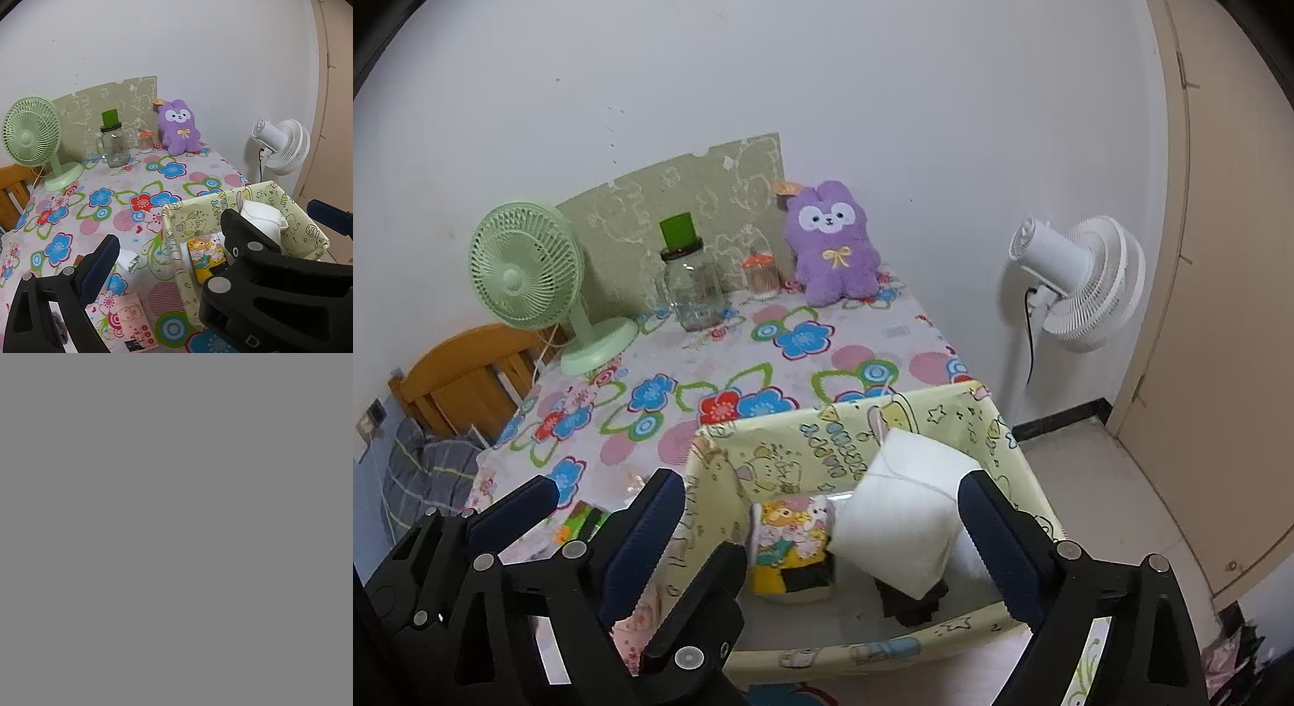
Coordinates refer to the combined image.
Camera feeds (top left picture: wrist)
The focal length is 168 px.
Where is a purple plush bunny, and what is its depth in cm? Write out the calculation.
Position in the image: (179, 128)
Edges: (158, 131), (194, 124)
Size in the image = √((194 − 158)² + (131 − 124)²) = 37 px
Actual size ≈ 13.1 cm
Distance = focal length × actual size / size in the image = 168 × 13.1 / 37 = 59.5 cm
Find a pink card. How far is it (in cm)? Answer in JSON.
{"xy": [134, 318], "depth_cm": 17.4}
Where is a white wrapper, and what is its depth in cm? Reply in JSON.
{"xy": [130, 261], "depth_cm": 23.8}
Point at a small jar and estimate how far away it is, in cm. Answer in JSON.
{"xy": [145, 141], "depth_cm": 57.5}
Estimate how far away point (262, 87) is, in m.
0.66
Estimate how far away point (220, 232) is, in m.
0.28
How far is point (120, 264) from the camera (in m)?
0.24
